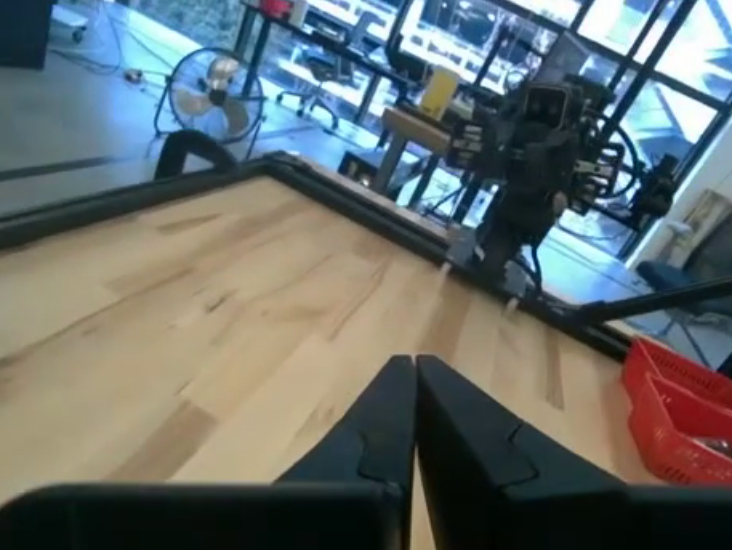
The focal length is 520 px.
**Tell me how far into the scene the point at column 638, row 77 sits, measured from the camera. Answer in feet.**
14.4

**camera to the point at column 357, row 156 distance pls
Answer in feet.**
8.9

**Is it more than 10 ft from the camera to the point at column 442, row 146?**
nope

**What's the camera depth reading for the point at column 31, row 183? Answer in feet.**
7.3

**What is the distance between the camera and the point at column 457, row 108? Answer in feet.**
7.2

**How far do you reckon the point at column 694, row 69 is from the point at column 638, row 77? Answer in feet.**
1.4

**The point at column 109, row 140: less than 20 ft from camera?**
yep

